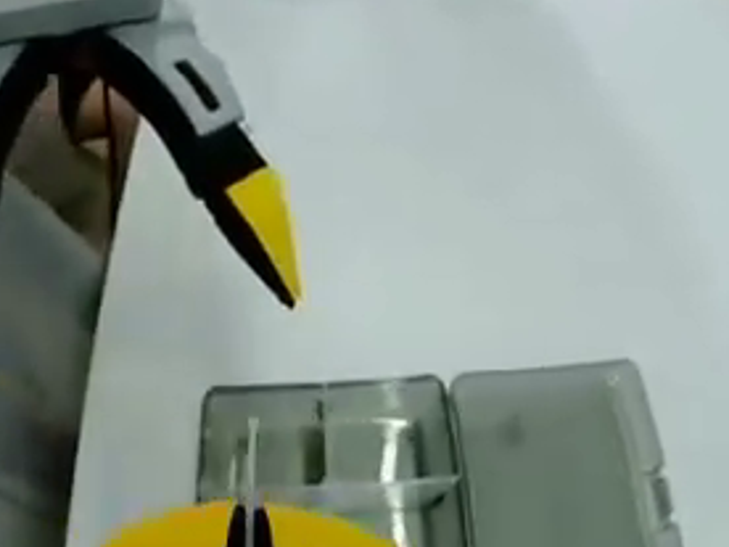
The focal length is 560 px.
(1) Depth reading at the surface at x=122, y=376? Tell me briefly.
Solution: It's 30.3 cm away.
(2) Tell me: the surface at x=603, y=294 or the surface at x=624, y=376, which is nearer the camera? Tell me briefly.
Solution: The surface at x=624, y=376 is nearer.
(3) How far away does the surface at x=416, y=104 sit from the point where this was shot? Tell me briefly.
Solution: About 47.2 cm from the camera.
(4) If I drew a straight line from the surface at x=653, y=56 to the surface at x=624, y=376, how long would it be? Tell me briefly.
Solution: Close to 45.9 cm.
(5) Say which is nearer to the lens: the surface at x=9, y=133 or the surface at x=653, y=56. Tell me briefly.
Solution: The surface at x=9, y=133, I think.
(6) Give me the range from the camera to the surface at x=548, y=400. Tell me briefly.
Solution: It's about 28.3 cm away.
